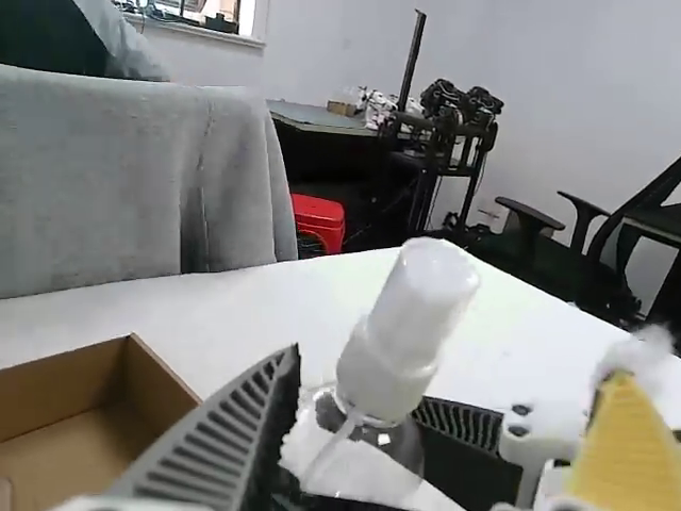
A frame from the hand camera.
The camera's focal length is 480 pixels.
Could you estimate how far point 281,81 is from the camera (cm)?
Roughly 278.8 cm from the viewpoint.
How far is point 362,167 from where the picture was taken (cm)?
Around 238.7 cm.
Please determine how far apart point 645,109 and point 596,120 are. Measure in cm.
Estimated: 22.6 cm.
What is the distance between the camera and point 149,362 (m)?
Depth: 0.321 m.
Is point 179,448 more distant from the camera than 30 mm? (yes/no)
yes
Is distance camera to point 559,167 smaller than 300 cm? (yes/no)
yes
